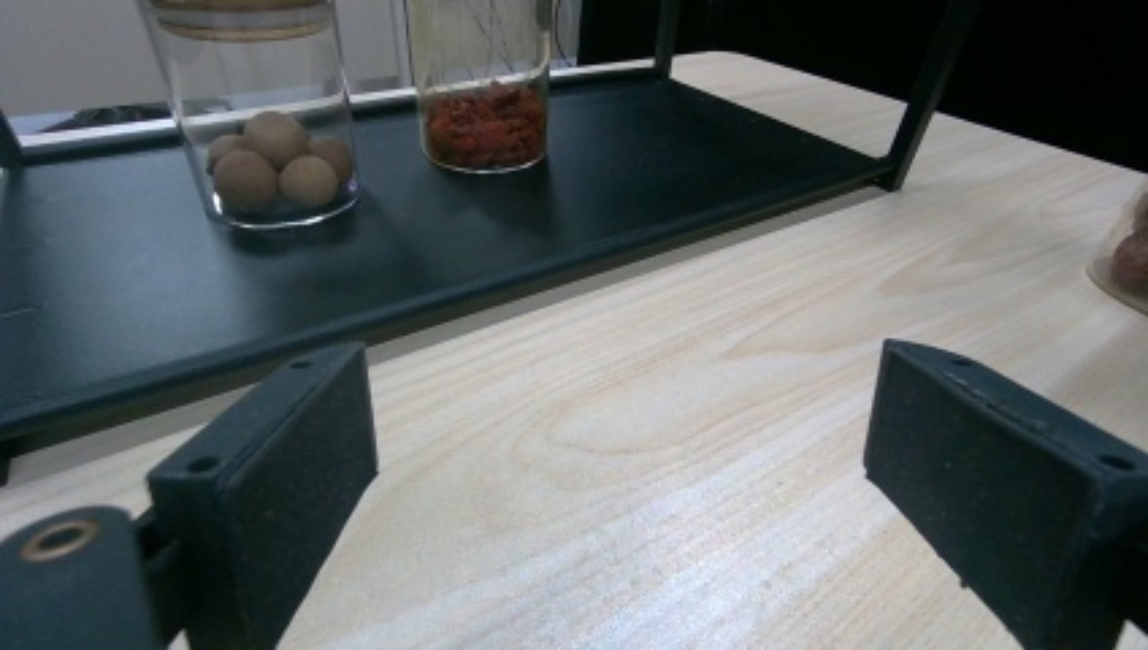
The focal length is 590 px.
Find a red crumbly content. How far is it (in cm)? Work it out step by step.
Pixel: (483, 123)
Edge pixels: (426, 125), (545, 125)
Size in the image = 545 - 426 = 119 px
True size: about 5.8 cm
Depth = focal length * true size / size in the image = 590 * 5.8 / 119 = 28.8 cm
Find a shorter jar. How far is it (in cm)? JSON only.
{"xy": [1116, 266], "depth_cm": 23.9}
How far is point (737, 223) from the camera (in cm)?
27.2
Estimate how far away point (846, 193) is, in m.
0.313
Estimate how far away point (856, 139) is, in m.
0.385
